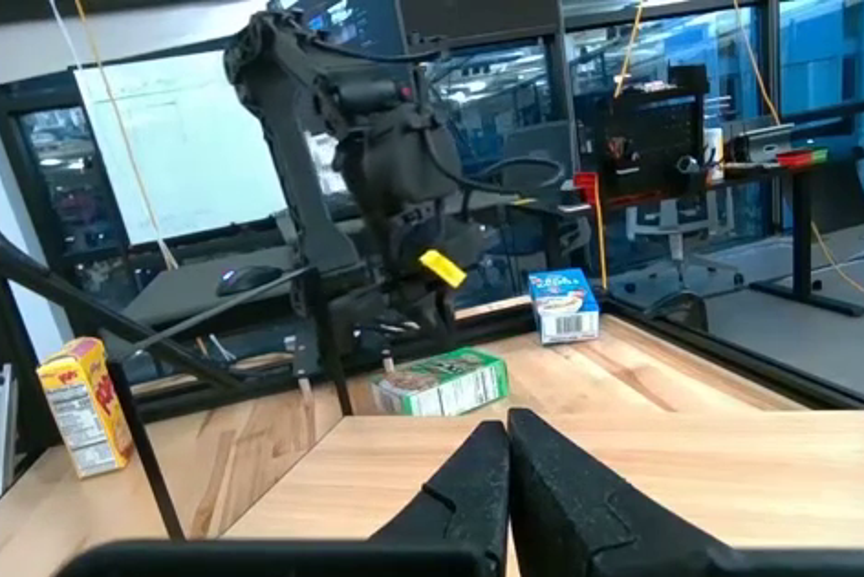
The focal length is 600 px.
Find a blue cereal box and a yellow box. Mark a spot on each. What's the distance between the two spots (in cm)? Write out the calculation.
Blue cereal box: pixel (561, 295), depth ≈ 73.5 cm
Yellow box: pixel (72, 372), depth ≈ 55.6 cm
Gap in the image plane ≈ 49.6 cm
Depth gap = 73.5 - 55.6 = 17.9 cm
Straight-line distance = sqrt(gap in the image plane^2 + depth gap^2) = sqrt(49.6^2 + 17.9^2) = 52.7 cm
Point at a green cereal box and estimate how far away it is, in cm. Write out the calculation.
Location: (443, 385)
Edge pixels: (377, 406), (505, 368)
Apparent span = sqrt((505 - 377)^2 + (406 - 368)^2) = 134 px
Actual span ≈ 13.4 cm
Depth = focal length * actual span / apparent span = 600 * 13.4 / 134 = 60.0 cm
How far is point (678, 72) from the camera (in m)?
2.325
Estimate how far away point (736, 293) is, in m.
3.515
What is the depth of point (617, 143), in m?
2.314
